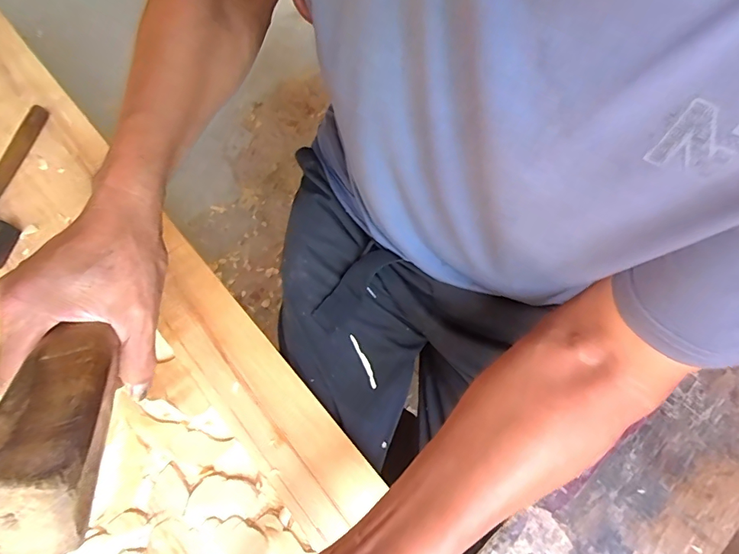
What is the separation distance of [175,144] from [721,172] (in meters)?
0.332

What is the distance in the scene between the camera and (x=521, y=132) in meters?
0.223

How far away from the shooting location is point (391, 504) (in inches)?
10.81

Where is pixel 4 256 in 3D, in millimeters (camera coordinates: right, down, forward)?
(-388, -22, 465)

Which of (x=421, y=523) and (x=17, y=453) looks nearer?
(x=17, y=453)

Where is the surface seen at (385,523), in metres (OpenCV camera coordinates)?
(0.009, 0.146, 0.263)

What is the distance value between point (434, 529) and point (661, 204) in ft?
0.685

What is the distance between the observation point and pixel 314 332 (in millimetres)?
458

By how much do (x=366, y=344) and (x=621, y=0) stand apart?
0.360 m

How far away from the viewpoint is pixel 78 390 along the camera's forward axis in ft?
0.739

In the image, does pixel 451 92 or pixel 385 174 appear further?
pixel 385 174

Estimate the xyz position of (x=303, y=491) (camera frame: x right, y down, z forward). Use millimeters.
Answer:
(-58, 187, 385)

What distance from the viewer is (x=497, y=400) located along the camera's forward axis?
0.973 feet

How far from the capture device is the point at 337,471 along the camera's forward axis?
1.274 ft

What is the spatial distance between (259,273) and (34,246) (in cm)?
64.6

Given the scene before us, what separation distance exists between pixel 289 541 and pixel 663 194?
37.1 cm

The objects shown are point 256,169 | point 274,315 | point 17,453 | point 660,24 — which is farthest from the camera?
point 256,169

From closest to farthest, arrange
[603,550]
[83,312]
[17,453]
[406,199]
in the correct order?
[17,453]
[83,312]
[406,199]
[603,550]

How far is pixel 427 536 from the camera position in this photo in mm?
250

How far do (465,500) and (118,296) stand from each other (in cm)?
24.2

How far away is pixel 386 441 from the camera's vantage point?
18.44 inches

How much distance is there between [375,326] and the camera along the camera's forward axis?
469 mm

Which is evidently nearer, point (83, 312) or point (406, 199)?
point (83, 312)
